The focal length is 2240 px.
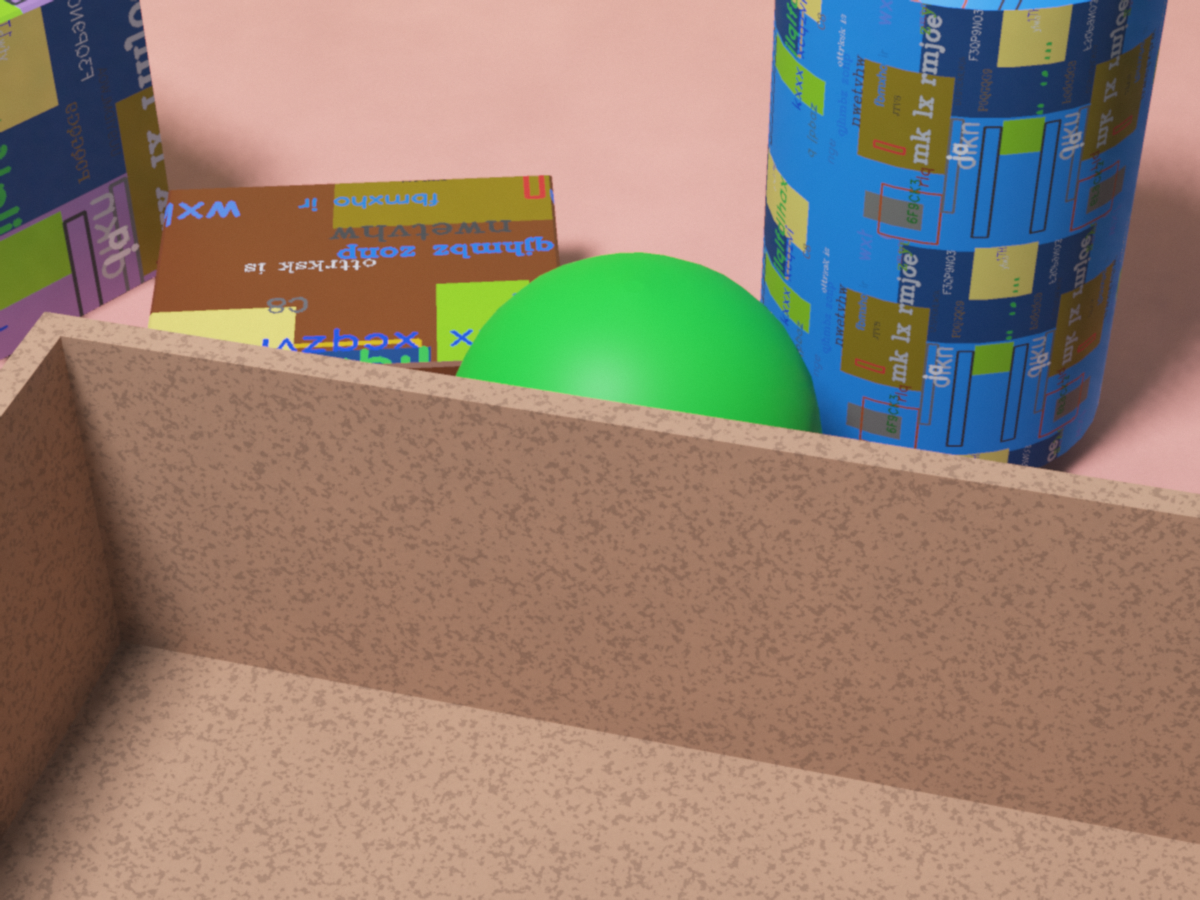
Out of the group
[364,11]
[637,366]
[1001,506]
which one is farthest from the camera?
[364,11]

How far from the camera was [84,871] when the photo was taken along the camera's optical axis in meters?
0.381

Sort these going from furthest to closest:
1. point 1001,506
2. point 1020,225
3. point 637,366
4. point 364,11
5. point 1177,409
point 364,11, point 1177,409, point 1020,225, point 637,366, point 1001,506

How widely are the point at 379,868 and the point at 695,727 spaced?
61 millimetres

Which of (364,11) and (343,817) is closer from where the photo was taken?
(343,817)

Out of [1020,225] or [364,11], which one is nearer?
[1020,225]

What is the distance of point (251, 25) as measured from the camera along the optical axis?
616 mm

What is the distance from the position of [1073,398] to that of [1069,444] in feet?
0.043

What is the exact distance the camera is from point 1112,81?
1.321ft

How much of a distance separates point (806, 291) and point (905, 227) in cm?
3.1

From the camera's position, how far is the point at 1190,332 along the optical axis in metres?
0.504

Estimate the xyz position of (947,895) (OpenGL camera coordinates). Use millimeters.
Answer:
(58, -75, -376)

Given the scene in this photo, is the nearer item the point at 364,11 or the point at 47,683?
the point at 47,683

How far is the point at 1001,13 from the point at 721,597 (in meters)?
0.111

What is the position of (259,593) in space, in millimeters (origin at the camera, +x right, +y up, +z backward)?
(-62, -26, -406)

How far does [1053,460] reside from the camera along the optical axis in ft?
1.542

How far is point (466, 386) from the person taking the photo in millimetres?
367

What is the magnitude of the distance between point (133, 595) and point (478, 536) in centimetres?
7.4

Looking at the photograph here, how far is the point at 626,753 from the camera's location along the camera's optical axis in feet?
1.317

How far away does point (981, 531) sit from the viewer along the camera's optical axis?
35.4 centimetres

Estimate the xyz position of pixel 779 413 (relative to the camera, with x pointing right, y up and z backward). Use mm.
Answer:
(32, 6, -395)

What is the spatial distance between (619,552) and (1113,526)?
3.23 inches

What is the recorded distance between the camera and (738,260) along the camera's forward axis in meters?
0.527
